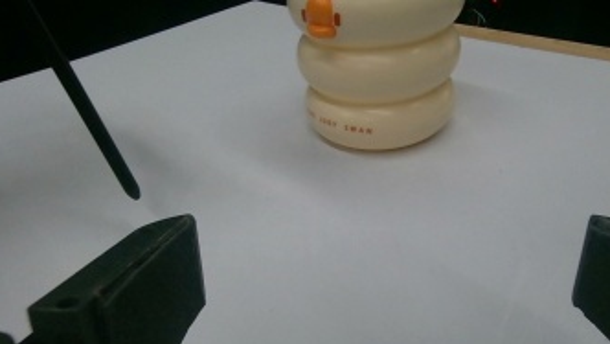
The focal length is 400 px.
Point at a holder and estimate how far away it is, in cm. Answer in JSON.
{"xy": [379, 74], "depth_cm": 21.7}
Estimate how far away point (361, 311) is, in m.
0.169
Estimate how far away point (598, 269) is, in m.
0.083
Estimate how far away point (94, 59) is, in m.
0.425
